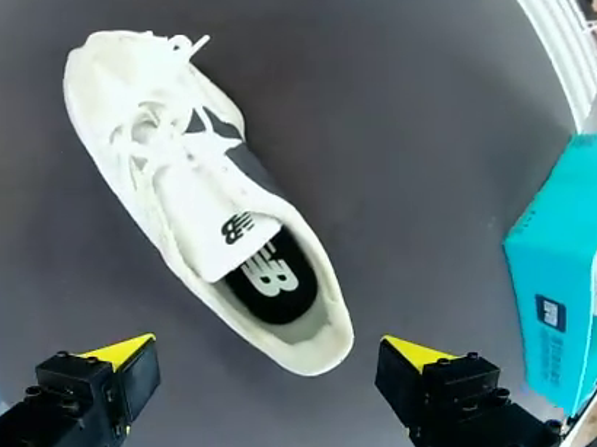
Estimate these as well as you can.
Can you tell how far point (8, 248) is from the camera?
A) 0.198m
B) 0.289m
A
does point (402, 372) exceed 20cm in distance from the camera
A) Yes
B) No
B
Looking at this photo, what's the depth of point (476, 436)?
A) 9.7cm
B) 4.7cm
B
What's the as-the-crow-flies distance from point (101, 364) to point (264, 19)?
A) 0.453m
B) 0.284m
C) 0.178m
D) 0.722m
B
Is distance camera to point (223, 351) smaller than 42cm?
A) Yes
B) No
A
